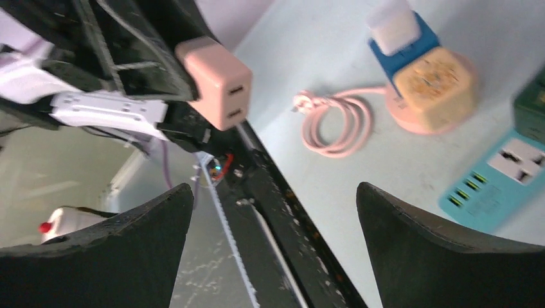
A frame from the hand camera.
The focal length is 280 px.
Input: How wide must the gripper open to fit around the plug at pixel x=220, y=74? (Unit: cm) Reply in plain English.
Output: Side to side, the width of the plug at pixel x=220, y=74 is about 5.7 cm.
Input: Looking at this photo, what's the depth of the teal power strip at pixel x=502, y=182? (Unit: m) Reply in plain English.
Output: Measured from the camera, the teal power strip at pixel x=502, y=182 is 0.252 m away.
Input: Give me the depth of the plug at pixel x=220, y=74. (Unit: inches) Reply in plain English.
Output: The depth of the plug at pixel x=220, y=74 is 6.0 in.
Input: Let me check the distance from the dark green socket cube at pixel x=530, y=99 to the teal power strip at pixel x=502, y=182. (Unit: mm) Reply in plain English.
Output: The estimated distance from the teal power strip at pixel x=502, y=182 to the dark green socket cube at pixel x=530, y=99 is 80 mm.
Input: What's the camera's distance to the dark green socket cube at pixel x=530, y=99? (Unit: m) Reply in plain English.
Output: Looking through the camera, the dark green socket cube at pixel x=530, y=99 is about 0.213 m away.
